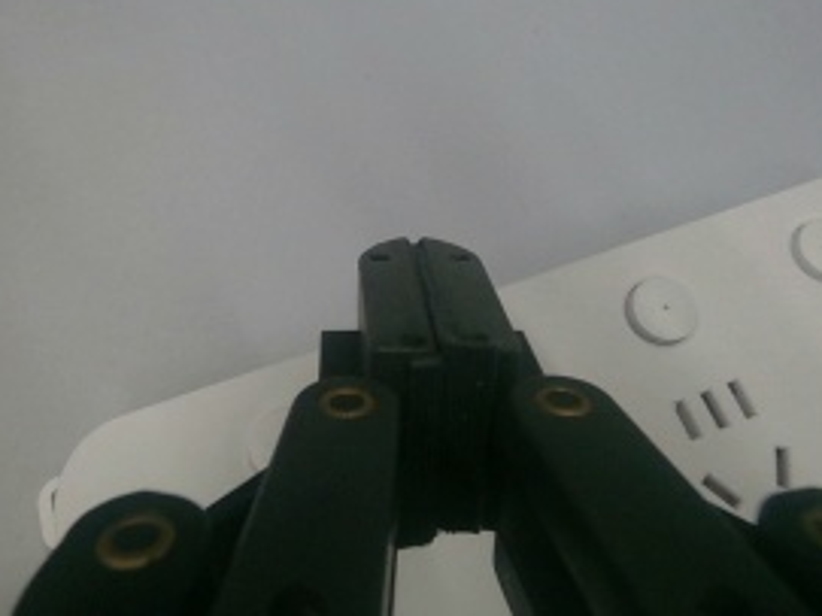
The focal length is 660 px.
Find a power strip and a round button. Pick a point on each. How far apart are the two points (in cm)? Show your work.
Power strip: pixel (768, 326), depth: about 13.6 cm
Round button: pixel (662, 314), depth: about 13.6 cm
Difference in the image plane: about 2.3 cm
Depth difference = 13.6 - 13.6 = 0.0 cm
Straight-line distance = sqrt(difference in the image plane^2 + depth difference^2) = sqrt(2.3^2 + 0.0^2) = 2.3 cm
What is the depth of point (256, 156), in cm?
19.0
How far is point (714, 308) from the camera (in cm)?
13.8
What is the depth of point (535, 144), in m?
0.191
